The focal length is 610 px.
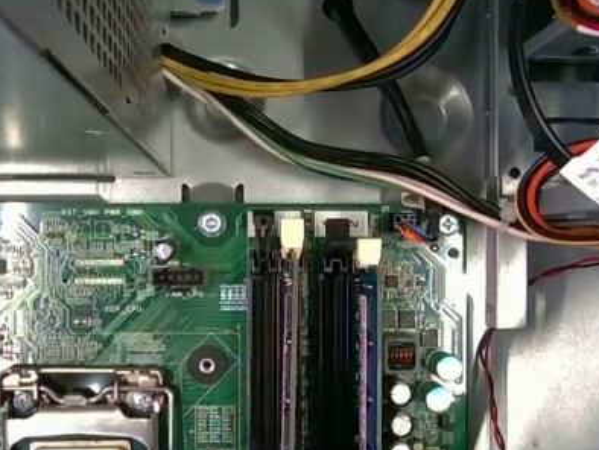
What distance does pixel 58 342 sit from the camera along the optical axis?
17.8cm

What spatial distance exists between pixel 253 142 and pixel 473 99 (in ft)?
0.242

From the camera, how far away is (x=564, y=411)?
0.685 feet

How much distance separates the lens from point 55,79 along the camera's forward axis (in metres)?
0.078

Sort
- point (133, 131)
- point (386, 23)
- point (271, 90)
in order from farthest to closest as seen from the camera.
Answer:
point (386, 23), point (271, 90), point (133, 131)

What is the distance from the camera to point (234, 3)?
0.655ft

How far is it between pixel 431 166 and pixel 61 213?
114mm

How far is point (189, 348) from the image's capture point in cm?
18.2

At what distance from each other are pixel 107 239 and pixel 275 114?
0.067m

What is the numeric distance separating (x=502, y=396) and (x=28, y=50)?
0.611 ft

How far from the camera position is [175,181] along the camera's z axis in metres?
0.194

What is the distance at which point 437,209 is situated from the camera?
0.621ft

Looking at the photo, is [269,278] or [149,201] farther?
[149,201]

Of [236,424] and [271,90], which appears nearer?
[271,90]

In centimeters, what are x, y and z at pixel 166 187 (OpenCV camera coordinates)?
(-4.3, -1.2, 19.3)

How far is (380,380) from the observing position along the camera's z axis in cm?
17.8

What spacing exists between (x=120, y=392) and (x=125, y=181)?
6.6 centimetres

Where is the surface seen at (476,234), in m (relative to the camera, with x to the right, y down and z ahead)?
(0.057, 0.003, 0.199)

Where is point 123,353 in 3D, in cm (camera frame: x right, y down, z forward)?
(-5.4, 4.0, 18.0)

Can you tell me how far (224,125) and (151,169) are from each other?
0.033 meters

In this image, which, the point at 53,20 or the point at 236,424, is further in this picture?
the point at 236,424

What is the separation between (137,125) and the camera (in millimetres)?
132

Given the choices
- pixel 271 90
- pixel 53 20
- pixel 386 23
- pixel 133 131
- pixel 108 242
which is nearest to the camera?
pixel 53 20
